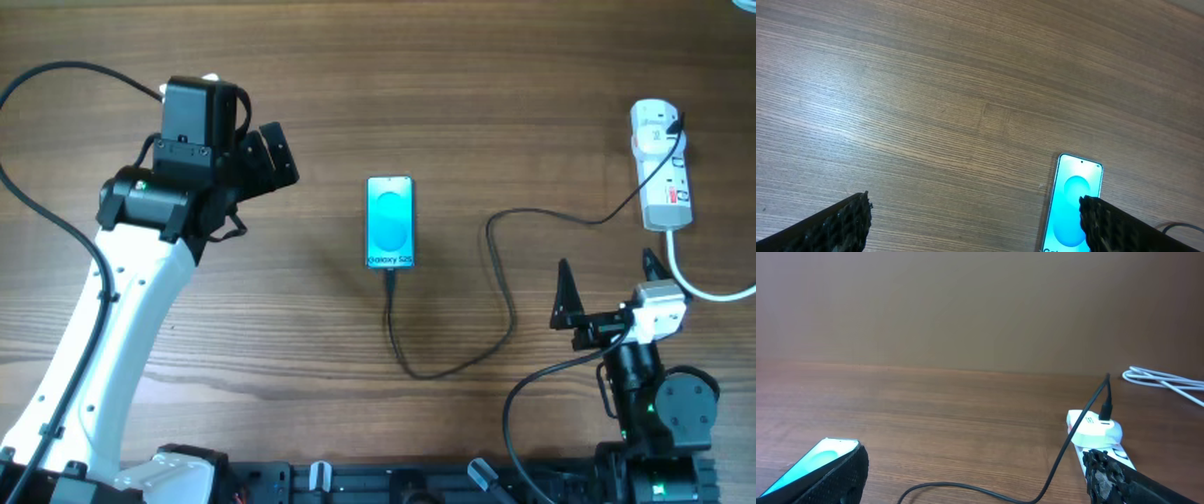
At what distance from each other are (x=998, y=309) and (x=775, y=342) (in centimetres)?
69.0

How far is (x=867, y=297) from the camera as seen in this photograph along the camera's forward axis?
600mm

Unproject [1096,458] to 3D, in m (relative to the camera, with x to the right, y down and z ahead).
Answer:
(0.047, 0.032, 0.089)

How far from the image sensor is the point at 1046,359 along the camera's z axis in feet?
2.019

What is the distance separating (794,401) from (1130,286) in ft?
2.623

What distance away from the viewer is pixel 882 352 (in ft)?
2.176

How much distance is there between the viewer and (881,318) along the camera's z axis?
0.619m

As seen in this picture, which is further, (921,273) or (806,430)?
(921,273)

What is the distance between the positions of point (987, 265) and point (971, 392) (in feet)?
0.987

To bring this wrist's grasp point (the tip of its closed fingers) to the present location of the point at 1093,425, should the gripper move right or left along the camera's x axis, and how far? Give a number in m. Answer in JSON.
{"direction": "right", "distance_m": 0.170}

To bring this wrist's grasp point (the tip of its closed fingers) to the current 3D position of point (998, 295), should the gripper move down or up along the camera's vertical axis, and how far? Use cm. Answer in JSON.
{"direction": "up", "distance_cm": 23.7}

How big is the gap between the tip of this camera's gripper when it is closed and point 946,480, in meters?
0.243

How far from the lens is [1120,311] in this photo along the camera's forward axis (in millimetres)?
542

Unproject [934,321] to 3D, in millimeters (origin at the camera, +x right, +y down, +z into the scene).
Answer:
(-114, -149, 606)

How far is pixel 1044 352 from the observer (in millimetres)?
608

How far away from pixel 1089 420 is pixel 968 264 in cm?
43.0

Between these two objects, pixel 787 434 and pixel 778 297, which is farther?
pixel 778 297

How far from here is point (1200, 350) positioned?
56.0 cm

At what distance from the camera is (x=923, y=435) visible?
395mm

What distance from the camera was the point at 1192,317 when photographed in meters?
0.530

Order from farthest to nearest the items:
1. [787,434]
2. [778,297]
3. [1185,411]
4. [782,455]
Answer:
[778,297] > [1185,411] > [787,434] > [782,455]

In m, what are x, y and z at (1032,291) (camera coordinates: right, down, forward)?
(0.131, -0.209, 0.545)

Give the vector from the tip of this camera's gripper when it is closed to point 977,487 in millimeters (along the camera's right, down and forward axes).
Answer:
(-1, 111, 205)

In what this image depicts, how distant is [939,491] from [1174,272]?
0.645 m

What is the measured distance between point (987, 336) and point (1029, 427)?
0.933 feet

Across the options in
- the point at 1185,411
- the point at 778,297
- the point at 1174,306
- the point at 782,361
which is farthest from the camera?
the point at 782,361
